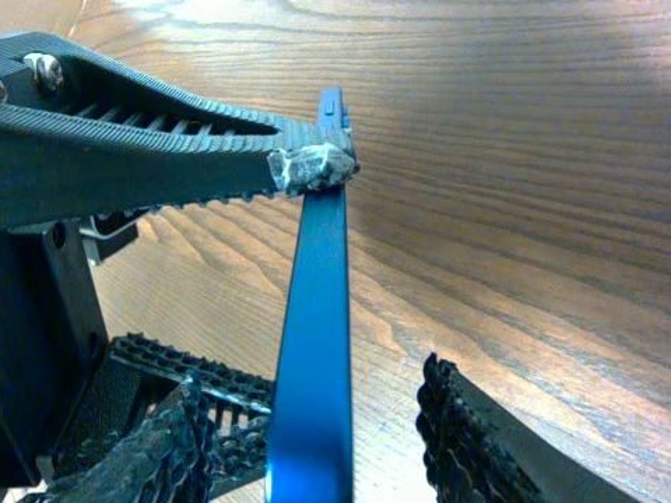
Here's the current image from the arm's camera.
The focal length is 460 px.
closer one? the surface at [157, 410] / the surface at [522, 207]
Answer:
the surface at [157, 410]
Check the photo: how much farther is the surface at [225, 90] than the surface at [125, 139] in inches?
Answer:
about 13.1 in
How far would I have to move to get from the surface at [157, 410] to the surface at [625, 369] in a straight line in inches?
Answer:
about 6.7 in
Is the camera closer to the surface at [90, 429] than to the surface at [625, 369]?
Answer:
yes
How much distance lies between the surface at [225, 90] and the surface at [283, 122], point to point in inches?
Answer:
about 13.5 in
